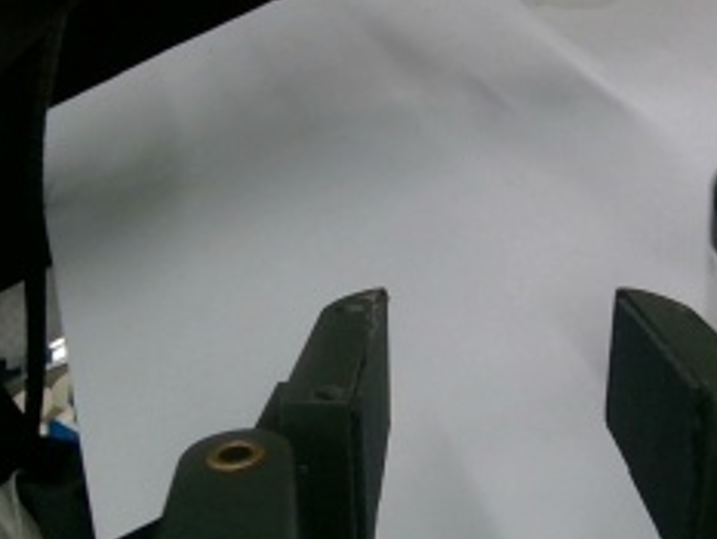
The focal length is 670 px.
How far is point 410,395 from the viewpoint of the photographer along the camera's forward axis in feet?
0.757

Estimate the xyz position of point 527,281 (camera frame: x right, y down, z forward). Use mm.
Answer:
(64, 5, 246)

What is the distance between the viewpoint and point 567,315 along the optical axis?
0.231 meters

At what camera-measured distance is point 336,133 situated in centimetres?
34.9

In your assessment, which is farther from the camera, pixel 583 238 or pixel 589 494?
pixel 583 238

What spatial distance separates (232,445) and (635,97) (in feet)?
0.924

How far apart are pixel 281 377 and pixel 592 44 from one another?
228 mm

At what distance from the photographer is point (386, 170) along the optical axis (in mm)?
318

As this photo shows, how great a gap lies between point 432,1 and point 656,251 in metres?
0.242

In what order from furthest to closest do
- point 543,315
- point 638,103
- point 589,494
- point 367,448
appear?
point 638,103 > point 543,315 > point 589,494 > point 367,448

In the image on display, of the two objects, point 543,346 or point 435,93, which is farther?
point 435,93

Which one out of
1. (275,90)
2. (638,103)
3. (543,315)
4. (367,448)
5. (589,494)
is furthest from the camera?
(275,90)

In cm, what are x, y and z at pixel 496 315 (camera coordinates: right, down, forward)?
(5.1, 1.7, 24.1)

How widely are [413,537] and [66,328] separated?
19.7 centimetres

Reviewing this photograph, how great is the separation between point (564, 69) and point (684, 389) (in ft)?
0.931

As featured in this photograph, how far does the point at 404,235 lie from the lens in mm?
285

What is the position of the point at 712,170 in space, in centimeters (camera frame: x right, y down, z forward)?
(14.1, -4.0, 25.3)

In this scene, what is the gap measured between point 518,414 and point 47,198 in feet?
0.988

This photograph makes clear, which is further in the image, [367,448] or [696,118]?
[696,118]

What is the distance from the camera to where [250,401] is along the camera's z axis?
25.3cm

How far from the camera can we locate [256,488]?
0.064 meters

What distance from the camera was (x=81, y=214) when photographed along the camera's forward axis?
0.374 metres

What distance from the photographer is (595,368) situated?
21.3 centimetres
